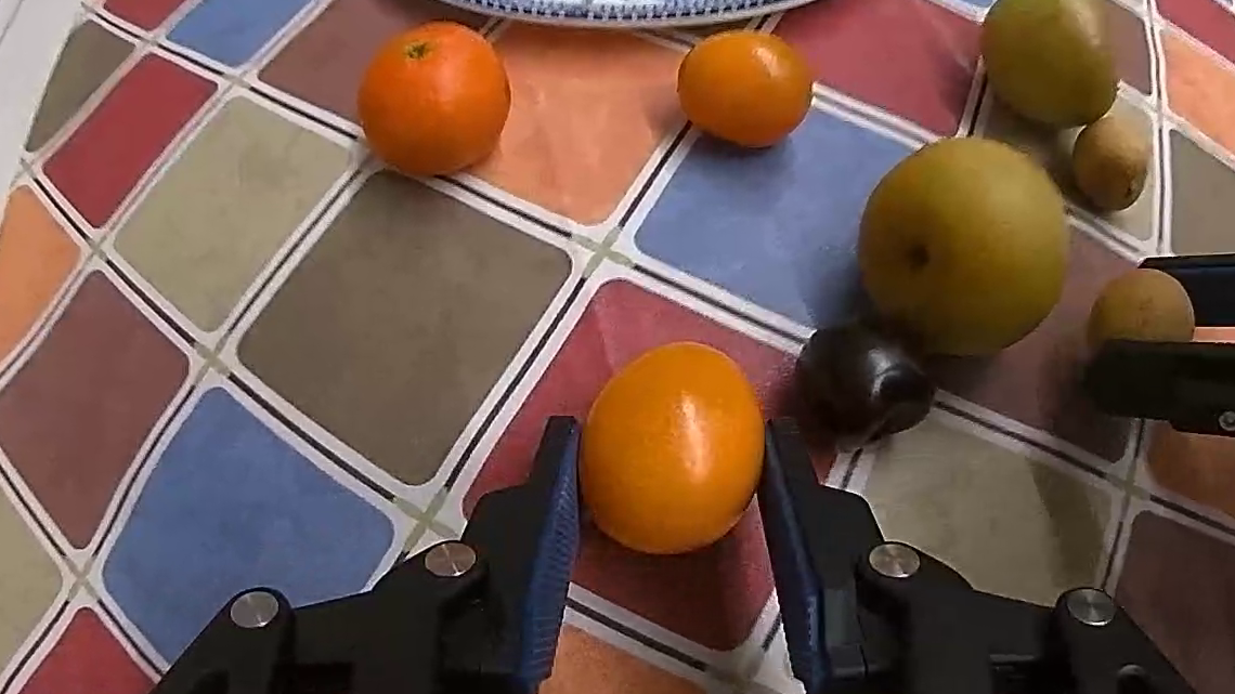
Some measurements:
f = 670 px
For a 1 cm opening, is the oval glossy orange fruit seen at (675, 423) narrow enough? No
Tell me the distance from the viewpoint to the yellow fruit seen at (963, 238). 12.1 cm
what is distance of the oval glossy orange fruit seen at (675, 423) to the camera 10.5 cm
